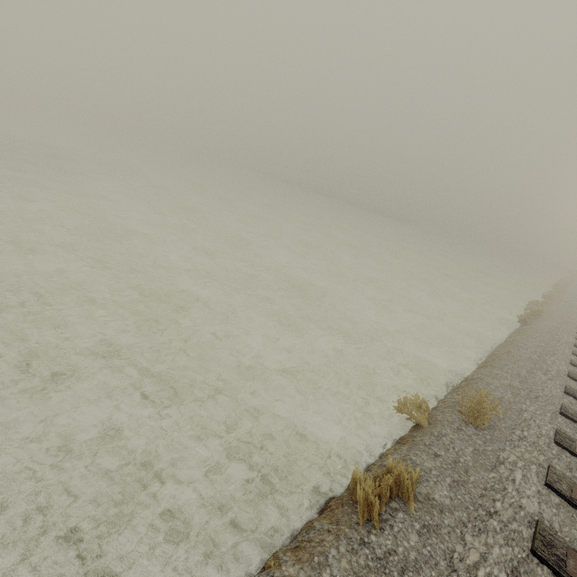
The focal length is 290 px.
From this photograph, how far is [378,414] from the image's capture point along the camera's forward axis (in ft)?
21.3

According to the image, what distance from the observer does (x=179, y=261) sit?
11.0 meters

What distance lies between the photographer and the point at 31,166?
15789mm

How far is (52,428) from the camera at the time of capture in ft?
13.9

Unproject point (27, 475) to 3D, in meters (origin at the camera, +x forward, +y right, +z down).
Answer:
(3.64, -3.30, 2.36)

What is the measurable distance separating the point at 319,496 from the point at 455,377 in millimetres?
5980

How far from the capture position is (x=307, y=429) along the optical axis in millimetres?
5531

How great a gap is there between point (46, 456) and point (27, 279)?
17.2 feet

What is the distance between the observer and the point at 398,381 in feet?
25.7

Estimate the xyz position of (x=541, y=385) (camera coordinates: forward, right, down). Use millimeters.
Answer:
(7301, 6400, 2453)

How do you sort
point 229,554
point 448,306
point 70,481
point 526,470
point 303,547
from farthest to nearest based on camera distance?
1. point 448,306
2. point 526,470
3. point 70,481
4. point 229,554
5. point 303,547

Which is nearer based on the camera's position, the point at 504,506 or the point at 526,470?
the point at 504,506

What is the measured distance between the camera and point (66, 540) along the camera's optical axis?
3211 millimetres

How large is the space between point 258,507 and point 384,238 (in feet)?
102

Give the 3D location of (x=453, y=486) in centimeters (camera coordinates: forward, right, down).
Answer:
(390, 224, 268)

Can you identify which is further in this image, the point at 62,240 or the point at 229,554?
the point at 62,240

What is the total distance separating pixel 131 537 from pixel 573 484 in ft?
20.1

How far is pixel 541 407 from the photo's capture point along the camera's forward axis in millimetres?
6223

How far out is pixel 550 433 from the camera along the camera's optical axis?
17.8 ft

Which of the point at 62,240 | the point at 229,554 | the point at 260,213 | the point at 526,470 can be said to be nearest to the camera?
the point at 229,554

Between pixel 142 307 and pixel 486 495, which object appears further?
pixel 142 307

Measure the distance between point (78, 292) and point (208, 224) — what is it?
9.90 meters

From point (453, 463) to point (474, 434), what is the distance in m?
1.08
